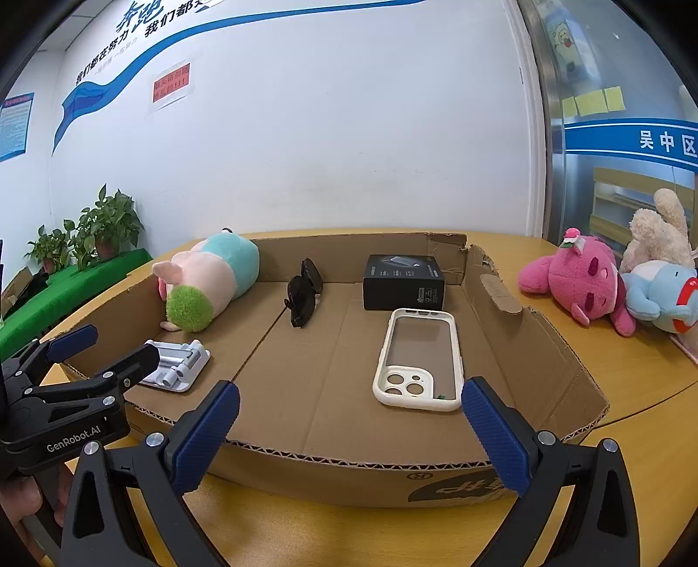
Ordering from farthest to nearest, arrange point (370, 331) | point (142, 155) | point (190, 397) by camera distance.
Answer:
point (142, 155)
point (370, 331)
point (190, 397)

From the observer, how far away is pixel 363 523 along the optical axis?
0.387 feet

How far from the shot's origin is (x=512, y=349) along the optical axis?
0.673 ft

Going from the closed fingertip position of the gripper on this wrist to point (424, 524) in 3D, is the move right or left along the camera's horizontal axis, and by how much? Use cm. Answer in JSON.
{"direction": "right", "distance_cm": 4.3}

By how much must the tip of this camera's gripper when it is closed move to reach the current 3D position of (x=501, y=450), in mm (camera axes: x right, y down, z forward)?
(48, 11, -63)

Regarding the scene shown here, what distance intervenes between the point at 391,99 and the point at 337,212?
0.43m

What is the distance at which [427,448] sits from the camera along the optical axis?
0.16 m

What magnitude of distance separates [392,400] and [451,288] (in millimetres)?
244

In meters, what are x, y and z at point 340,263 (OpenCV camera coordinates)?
(-0.013, -0.061, 0.414)

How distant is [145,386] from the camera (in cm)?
21.1

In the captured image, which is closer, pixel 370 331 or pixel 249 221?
pixel 370 331

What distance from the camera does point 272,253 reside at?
0.42 metres

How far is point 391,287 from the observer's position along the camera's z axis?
0.32 meters

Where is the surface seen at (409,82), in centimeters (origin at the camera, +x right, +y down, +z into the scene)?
(19.4, -69.9, 62.1)

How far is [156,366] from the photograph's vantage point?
0.14 metres

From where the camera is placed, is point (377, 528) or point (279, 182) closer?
point (377, 528)

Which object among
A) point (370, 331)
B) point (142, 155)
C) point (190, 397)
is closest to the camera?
point (190, 397)

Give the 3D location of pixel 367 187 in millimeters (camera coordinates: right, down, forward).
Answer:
(62, -371, 808)

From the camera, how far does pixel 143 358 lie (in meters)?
0.13

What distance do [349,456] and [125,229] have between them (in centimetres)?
125.1

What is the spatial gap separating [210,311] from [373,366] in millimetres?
201

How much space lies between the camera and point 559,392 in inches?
4.96

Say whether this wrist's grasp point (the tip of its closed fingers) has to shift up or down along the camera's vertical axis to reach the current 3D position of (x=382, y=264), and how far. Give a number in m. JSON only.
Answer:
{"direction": "up", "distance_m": 0.088}

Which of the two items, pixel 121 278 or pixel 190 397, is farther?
pixel 121 278

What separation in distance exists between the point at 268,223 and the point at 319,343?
0.75 metres

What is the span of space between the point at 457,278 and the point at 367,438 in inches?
11.69

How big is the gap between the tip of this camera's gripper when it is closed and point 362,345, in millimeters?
144
